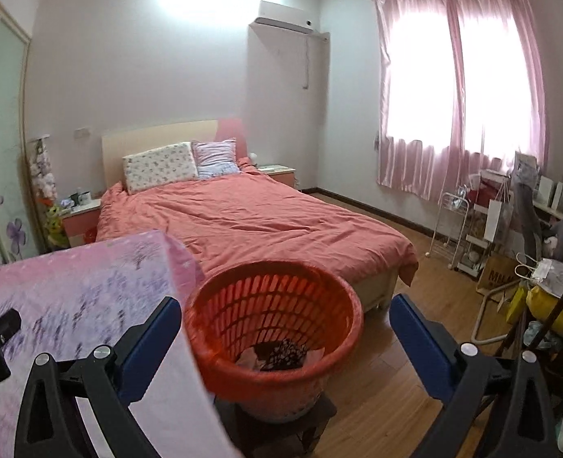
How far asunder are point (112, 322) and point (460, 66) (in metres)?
2.66

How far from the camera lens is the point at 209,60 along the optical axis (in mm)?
2153

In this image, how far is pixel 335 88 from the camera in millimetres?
2836

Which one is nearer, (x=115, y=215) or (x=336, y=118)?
(x=115, y=215)

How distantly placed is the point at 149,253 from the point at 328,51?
3411 mm

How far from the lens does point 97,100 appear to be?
1685 millimetres

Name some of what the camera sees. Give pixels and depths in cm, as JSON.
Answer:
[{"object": "dark stool", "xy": [287, 430], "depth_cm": 40.6}, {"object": "floor", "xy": [389, 389], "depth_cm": 87.4}]

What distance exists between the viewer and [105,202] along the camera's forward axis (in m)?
1.68

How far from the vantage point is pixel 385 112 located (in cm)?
230.0

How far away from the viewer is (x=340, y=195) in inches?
127.41

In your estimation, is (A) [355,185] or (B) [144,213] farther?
(A) [355,185]

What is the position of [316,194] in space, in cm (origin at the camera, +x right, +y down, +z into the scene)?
(48.7, -47.9, 347.3)

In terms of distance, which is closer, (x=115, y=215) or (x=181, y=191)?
(x=115, y=215)

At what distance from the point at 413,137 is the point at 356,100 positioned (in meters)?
0.90

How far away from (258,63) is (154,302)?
2.92m

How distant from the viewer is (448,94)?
5.471ft

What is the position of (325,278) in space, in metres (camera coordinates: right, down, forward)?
(0.083, 0.094, 0.466)

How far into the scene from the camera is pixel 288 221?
135.1 centimetres
